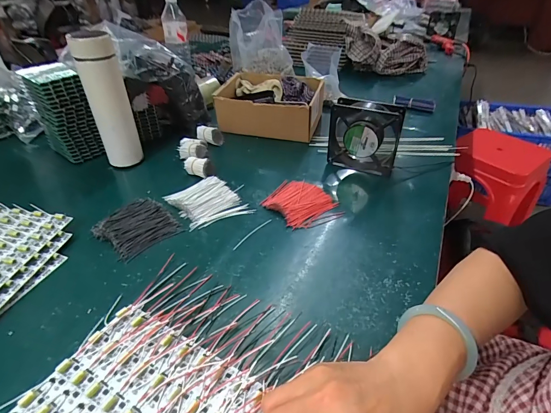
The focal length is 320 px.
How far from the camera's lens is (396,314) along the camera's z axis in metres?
0.362

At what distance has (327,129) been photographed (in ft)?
2.899

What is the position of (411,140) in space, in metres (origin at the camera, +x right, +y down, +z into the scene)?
(0.291, -0.141, 0.691)

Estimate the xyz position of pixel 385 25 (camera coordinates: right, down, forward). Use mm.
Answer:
(475, -779, 1391)

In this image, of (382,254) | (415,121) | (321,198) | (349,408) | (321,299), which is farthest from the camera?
(415,121)

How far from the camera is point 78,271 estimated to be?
426mm

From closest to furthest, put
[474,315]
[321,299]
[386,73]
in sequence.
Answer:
[474,315], [321,299], [386,73]

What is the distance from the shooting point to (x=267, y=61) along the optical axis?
31.99 inches

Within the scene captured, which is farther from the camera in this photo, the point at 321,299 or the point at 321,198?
the point at 321,198

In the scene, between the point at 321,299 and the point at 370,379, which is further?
the point at 321,299

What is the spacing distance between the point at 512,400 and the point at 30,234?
592 mm

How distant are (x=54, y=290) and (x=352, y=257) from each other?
1.254 feet

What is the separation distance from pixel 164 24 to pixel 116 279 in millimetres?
865

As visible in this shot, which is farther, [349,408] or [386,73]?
[386,73]

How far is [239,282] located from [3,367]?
25.0 centimetres

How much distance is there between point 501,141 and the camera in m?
1.209

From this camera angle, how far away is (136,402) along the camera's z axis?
294 mm

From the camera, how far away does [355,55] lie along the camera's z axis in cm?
106.4

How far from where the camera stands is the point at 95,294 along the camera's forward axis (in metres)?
0.393

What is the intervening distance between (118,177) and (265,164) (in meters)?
0.284

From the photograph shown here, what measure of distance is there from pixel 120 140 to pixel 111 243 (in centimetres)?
23.1

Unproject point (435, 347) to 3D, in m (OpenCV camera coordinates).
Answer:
(0.133, 0.117, 0.268)

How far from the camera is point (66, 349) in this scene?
33.5 centimetres
